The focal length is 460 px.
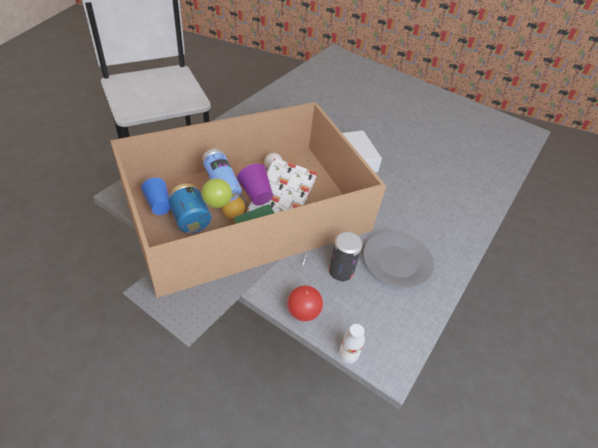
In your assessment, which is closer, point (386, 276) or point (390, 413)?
point (386, 276)

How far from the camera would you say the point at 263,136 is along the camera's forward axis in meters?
1.39

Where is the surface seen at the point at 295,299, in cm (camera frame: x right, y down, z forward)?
(-0.8, 17.0, 102.3)

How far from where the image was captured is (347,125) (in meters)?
1.62

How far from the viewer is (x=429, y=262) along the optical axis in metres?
1.20

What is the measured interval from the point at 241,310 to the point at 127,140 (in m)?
0.98

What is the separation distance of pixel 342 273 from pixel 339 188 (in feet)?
1.12

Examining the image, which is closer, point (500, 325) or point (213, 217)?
point (213, 217)

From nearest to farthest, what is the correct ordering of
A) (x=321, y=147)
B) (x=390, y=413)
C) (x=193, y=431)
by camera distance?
(x=321, y=147)
(x=193, y=431)
(x=390, y=413)

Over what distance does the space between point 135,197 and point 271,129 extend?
0.44 m

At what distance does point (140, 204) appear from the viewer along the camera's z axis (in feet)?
4.16

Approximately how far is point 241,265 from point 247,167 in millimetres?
260

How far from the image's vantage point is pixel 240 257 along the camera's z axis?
110.3 cm

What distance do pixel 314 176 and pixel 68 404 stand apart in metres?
1.22

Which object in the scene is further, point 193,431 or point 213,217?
point 193,431

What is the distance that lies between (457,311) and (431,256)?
0.96m

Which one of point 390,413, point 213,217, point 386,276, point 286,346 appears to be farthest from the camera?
point 286,346

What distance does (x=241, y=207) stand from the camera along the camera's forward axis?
4.029 ft

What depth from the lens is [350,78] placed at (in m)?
1.84

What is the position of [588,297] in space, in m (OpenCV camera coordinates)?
(1.373, 0.349, 2.166)

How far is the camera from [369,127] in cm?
162.3

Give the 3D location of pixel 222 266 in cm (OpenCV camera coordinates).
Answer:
(-18.4, 10.3, 109.9)

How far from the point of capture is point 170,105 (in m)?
2.14
